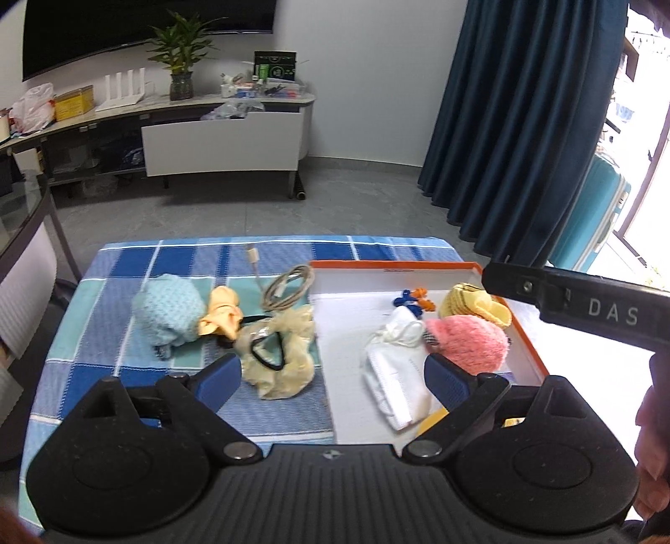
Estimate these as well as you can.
(1) I'm trying to figure out if the cream scrunchie at (280, 355) or pixel (536, 391) is closer to the camera. Which? Answer in a sentence.
Solution: It's pixel (536, 391).
(2) I'm trying to figure out if the orange-rimmed white box at (521, 337) or the orange cloth at (222, 314) is closer to the camera. Which? Answer in a sentence.
Solution: It's the orange cloth.
(3) I'm trying to figure out if pixel (561, 134) or the light blue knit at (167, 309) is closer to the camera. Which? Answer in a sentence.
Solution: It's the light blue knit at (167, 309).
(4) I'm trying to figure out if the white cloth at (398, 360) or pixel (382, 208) is closer to the camera. Which? Answer in a sentence.
Solution: It's the white cloth at (398, 360).
(5) I'm trying to figure out if the blue checked cloth at (125, 334) or pixel (167, 94) is closer to the camera. Which? Answer in a sentence.
Solution: It's the blue checked cloth at (125, 334).
